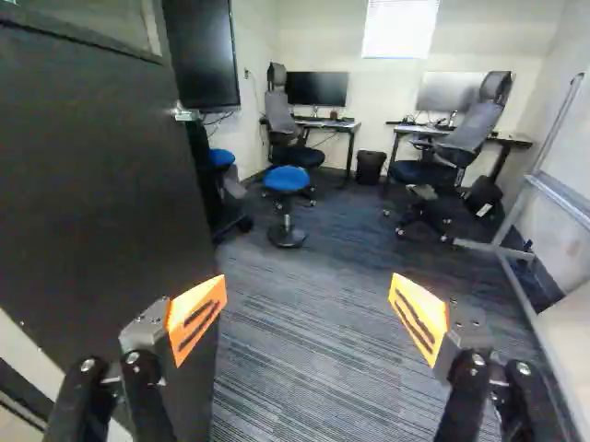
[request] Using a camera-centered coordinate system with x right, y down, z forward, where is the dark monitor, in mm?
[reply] (67, -1786, 2720)
